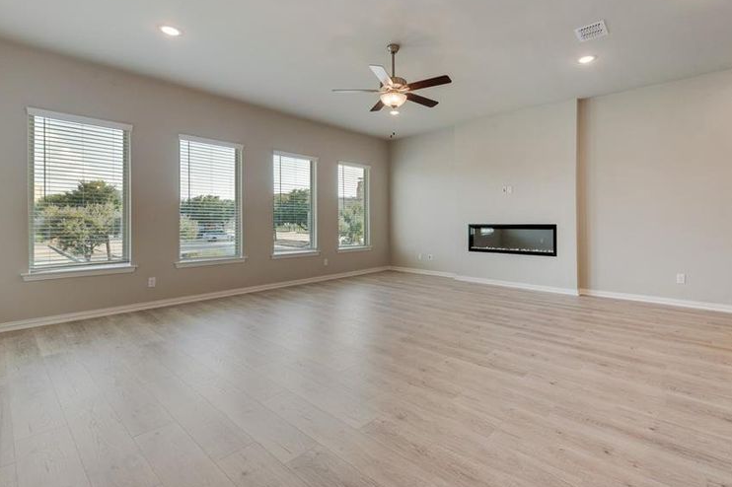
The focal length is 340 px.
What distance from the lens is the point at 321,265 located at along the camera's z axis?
22.2 ft

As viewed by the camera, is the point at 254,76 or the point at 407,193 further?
the point at 407,193

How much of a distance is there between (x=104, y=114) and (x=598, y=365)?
5909 millimetres

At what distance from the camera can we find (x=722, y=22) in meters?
2.79

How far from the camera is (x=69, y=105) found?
415 centimetres

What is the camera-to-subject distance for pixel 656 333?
10.8 ft

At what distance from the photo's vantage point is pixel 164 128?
481cm

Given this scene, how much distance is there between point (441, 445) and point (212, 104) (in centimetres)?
534

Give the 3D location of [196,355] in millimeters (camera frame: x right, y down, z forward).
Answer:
(-1448, 960, 3151)

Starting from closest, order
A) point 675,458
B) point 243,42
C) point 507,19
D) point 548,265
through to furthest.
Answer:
point 675,458, point 507,19, point 243,42, point 548,265

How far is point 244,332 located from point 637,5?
15.7 feet

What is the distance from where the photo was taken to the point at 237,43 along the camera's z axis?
11.8ft

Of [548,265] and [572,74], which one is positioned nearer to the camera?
[572,74]

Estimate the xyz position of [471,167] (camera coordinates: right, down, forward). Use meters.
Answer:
(2.04, -1.48, 6.29)

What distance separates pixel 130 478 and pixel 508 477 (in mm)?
1715

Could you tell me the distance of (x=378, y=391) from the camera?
7.87 feet

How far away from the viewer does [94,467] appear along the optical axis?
178cm

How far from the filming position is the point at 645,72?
12.7 feet

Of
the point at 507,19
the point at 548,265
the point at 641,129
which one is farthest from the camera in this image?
the point at 548,265

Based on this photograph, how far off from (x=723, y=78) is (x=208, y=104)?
6.92 meters

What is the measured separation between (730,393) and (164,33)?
5581 millimetres

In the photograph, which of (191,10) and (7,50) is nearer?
(191,10)

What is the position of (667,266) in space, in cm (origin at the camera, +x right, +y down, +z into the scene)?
(413, 31, 433)
